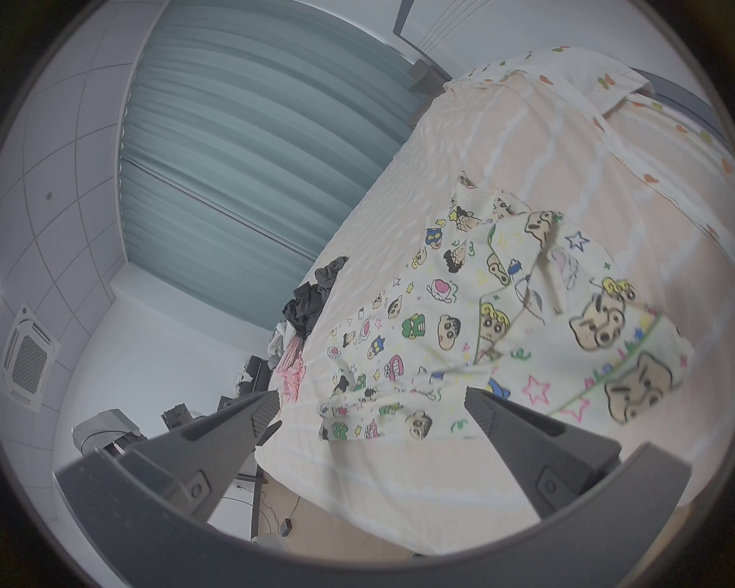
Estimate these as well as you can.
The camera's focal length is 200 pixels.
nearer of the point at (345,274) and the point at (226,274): The point at (345,274)
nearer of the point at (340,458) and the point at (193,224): The point at (340,458)
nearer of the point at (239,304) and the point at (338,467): The point at (338,467)
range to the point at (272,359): 832 mm
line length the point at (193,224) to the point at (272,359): 1771 mm
